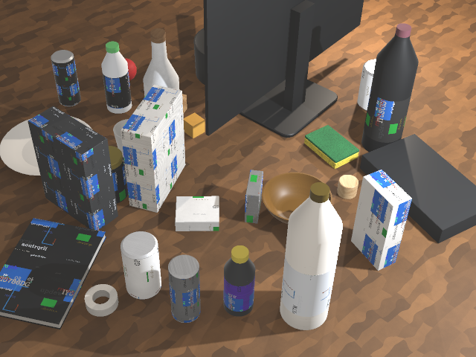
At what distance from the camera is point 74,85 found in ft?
5.607

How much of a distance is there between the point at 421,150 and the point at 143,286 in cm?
69.9

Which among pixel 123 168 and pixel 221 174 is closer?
pixel 123 168

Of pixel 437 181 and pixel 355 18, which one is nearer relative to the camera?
pixel 437 181

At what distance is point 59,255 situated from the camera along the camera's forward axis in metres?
1.376

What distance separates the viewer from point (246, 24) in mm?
1446

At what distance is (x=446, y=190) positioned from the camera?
1493mm

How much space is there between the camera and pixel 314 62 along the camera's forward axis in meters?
1.901

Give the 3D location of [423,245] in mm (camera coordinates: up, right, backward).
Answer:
(-134, 374, -1434)

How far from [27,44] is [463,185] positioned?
1197 millimetres

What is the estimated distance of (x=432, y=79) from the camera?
185.3cm

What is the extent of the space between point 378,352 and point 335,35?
2.810 ft

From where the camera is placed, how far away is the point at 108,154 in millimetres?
1356

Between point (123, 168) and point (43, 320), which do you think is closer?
point (43, 320)

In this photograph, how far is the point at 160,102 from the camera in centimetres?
142.4

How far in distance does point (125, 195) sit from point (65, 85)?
1.198ft

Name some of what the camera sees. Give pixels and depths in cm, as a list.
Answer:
- cylinder (347, 187): 150.3 cm

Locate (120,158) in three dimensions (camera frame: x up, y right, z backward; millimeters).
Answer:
(40, -237, -1440)
